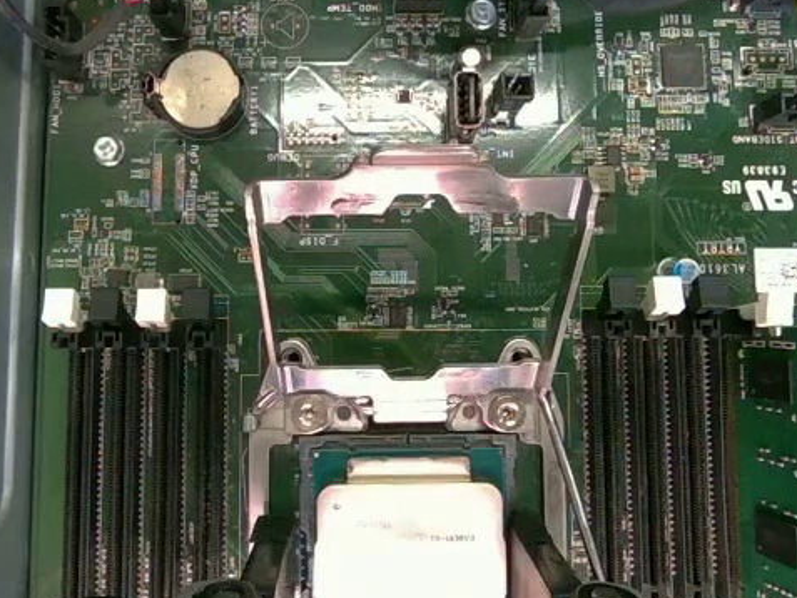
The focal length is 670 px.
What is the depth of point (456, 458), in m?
0.154
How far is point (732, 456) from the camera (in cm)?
15.4
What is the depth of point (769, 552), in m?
0.143
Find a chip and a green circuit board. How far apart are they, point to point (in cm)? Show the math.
Chip: pixel (684, 67), depth ~ 16.9 cm
Green circuit board: pixel (645, 101), depth ~ 16.9 cm
Gap in the image plane ~ 1.3 cm
Depth gap = 16.9 - 16.9 = 0.0 cm
Total distance = sqrt(gap in the image plane**2 + depth gap**2) = sqrt(1.3**2 + 0.0**2) = 1.3 cm
